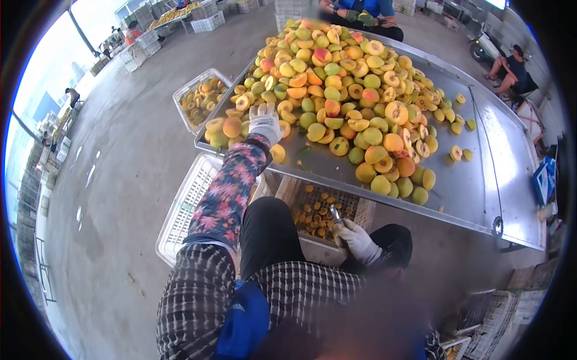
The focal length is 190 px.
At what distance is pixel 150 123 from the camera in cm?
131.6

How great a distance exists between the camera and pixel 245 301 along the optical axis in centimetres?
22.0

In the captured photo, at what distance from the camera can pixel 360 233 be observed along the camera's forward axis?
389 mm

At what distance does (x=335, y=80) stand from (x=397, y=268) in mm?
602

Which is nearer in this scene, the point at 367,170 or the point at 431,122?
the point at 367,170

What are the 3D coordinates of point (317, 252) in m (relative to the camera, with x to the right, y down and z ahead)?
(0.138, 0.354, 0.809)

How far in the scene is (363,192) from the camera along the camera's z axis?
0.454m

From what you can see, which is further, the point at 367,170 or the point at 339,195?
the point at 339,195

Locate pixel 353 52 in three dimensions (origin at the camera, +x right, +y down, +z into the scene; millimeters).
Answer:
(255, -486, 570)

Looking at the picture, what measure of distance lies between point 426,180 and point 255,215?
52.1cm

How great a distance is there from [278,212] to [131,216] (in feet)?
3.922

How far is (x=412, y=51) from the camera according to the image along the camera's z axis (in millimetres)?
816

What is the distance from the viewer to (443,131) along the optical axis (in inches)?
22.21

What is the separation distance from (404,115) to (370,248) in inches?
16.23

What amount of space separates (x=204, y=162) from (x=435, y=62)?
160.0cm

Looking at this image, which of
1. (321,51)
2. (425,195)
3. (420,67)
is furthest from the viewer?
(420,67)

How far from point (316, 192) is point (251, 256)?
0.545 metres

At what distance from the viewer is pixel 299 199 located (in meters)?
0.937

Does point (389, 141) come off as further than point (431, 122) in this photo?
No

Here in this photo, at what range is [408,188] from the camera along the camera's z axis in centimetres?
48.0

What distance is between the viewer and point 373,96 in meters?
0.535

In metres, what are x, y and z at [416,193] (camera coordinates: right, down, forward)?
(0.401, 0.050, 0.472)

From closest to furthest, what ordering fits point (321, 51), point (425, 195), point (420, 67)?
point (425, 195), point (321, 51), point (420, 67)
